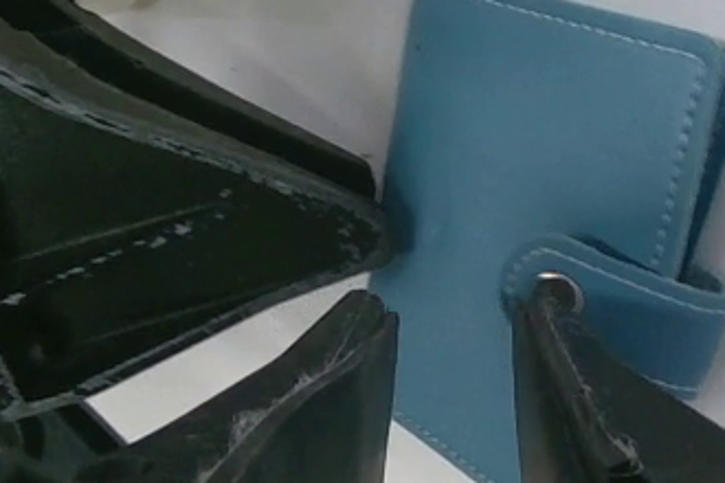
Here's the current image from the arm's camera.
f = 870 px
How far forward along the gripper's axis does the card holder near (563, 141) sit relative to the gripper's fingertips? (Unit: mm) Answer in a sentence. The along-axis distance from the fingertips to the card holder works out to 32 mm.
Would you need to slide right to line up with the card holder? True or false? True
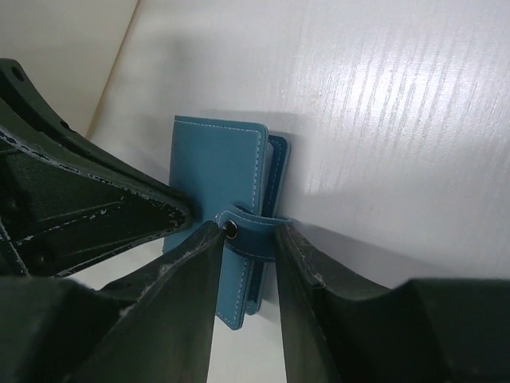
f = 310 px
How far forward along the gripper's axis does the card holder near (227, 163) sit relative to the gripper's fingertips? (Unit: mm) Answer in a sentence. The along-axis distance from the fingertips to the card holder works out to 31 mm.
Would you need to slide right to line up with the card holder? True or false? False
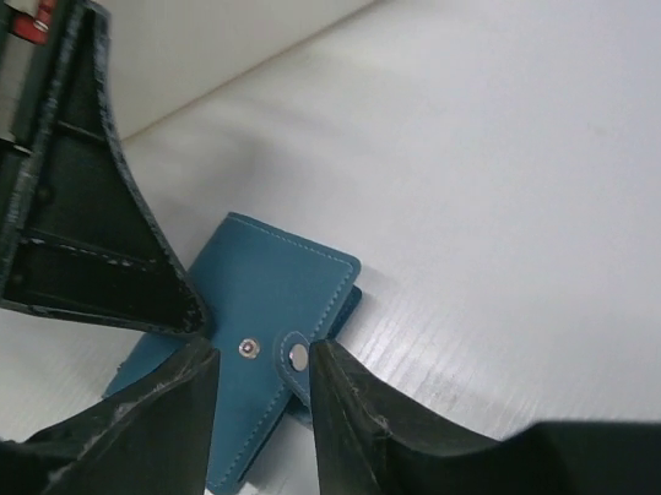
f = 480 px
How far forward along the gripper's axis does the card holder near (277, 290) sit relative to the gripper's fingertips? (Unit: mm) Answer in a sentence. The along-axis distance from the fingertips to the card holder works out to 48 mm.
